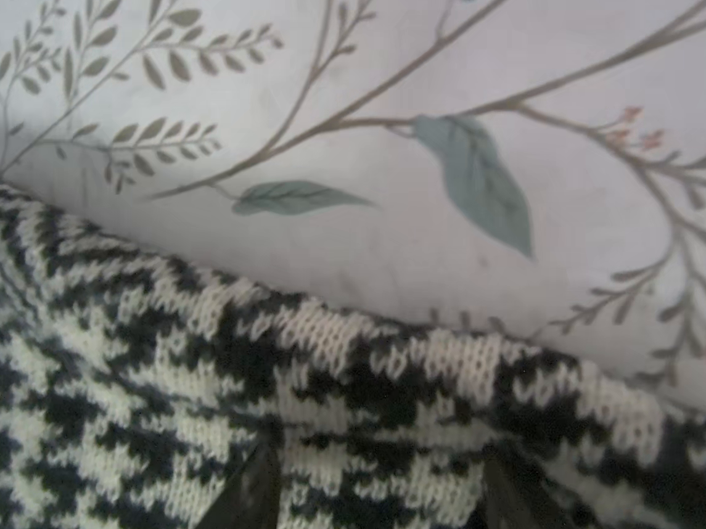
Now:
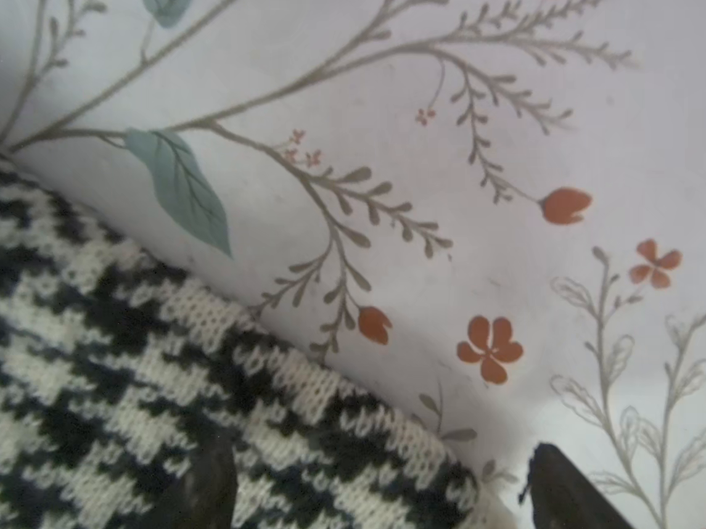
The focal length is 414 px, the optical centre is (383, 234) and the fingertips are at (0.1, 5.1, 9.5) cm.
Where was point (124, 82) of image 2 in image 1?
[416, 65]
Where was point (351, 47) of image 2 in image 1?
out of view
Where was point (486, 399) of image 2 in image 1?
out of view
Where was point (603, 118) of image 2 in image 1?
out of view
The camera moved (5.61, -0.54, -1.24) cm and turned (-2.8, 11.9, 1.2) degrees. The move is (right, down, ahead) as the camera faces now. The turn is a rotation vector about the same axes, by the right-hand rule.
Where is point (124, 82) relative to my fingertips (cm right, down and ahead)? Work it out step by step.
In image 1: (416, 65)
Lens distortion: small
With the camera's turn undone = (416, 65) rotated by (2.8, -11.9, -1.2) degrees = (326, 40)
Shift in x = 326 - 124 = 202 px
Pixels from centre = 326 - 383 = -57 px
Depth = (focal length · move right - pixels from centre · move ahead) / shift = (414 · 5.61 - (-57) · (-1.24)) / 202 = (2322.54 - 70.68) / 202 = 2251.86 / 202 = 11.1 cm
Right of the camera ≈ -7.0 cm
Down from the camera ≈ -3.8 cm
Offset = (right, down, depth) - fingertips = (-7.0, -3.8, 11.1) - (0.1, 5.1, 9.5) = (-7.1, -8.9, 1.6) cm
Is that point where the fingertips would close? no
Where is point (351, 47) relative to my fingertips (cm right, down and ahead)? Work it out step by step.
In image 1: out of view, so can't triangulate
Estimated depth ≈ 10.6 cm
Right of the camera ≈ -0.8 cm
Down from the camera ≈ -4.5 cm
Offset = (right, down, depth) - fingertips = (-0.8, -4.5, 10.6) - (0.1, 5.1, 9.5) = (-0.9, -9.6, 1.1) cm
Is that point where the fingertips would close? no
